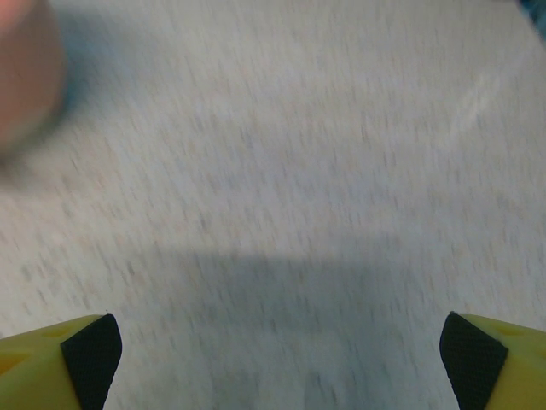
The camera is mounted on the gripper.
[request] how much do i slide the jaws over and up or down so they're lined up on the cup at (26, 77)
Use cm. Roughly is fine.
[reply] Left: 12 cm; up: 6 cm.
[request] Going 5.2 cm along the direction the fingers point: short of the cup at (26, 77) still?
[reply] Yes.
